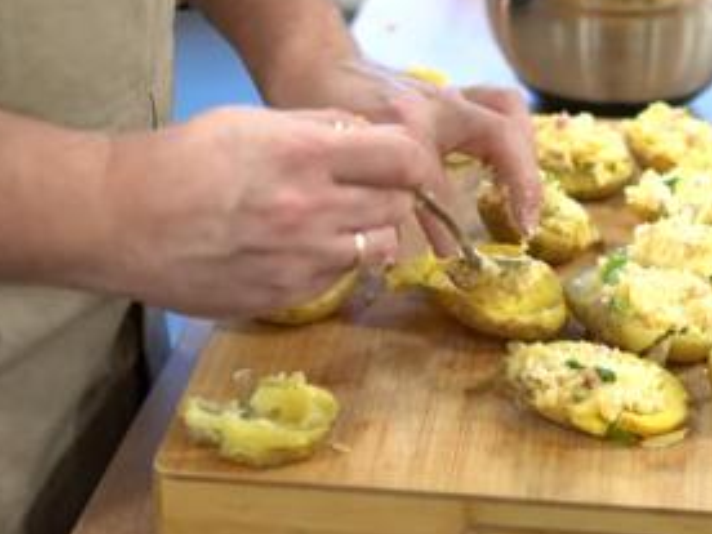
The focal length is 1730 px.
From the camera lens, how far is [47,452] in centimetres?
120

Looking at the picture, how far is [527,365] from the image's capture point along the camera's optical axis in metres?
1.09

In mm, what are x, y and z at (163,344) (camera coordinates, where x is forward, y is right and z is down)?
(1410, -156, 63)

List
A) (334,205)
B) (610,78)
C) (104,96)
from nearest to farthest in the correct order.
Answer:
1. (334,205)
2. (104,96)
3. (610,78)

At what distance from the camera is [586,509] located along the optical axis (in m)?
1.00

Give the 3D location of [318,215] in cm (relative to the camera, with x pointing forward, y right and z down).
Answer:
(97, -2, -3)

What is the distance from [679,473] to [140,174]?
0.37 metres

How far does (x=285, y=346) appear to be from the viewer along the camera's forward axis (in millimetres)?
1198

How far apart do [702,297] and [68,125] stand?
440 millimetres

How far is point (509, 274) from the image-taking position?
1.20 m

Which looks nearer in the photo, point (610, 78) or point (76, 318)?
point (76, 318)

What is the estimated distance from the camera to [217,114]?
95 centimetres

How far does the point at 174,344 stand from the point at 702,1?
2.08 feet

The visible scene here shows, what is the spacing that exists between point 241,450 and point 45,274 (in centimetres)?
18

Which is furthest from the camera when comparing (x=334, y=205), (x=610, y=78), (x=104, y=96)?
(x=610, y=78)

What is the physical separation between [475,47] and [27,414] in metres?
0.94

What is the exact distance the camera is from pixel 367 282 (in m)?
1.29

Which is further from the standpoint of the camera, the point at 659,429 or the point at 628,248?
the point at 628,248

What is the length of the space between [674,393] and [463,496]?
0.17 m

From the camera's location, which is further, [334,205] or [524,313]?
[524,313]

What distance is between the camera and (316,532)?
1038mm

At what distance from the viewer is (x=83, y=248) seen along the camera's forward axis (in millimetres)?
916

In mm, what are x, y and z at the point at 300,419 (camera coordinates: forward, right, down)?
(1076, -35, 95)
